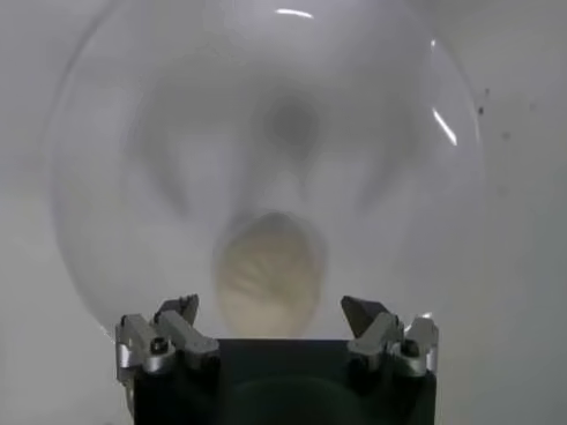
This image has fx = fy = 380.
Question: Identify the one closer to the camera: the spot at pixel (454, 131) or the spot at pixel (49, 216).
Answer: The spot at pixel (49, 216)

Question: Estimate the true distance between the spot at pixel (360, 404) and the spot at pixel (66, 19). Report lengths in cm.
Answer: 29.1 cm

Question: From the camera, how far is the spot at pixel (37, 345)? Report lengths in cm.
Answer: 26.5 cm

Question: What is the depth value of the spot at pixel (360, 243)? Report lengths in cm.
Answer: 31.3 cm

Question: Guess how far the spot at pixel (441, 24) is from the lens. Report lengths in cm.
Answer: 31.6 cm

Question: Between the spot at pixel (66, 19) and the spot at pixel (360, 404), which is nearer the lens?
Answer: The spot at pixel (360, 404)

Question: Any idea how far the spot at pixel (360, 243) is from the spot at pixel (454, 131)? Report lengths in cm.
Answer: 11.6 cm

Question: How much distance lies between the spot at pixel (49, 216) and the spot at pixel (441, 24), point to point? Report lengths in cm.
Answer: 33.4 cm

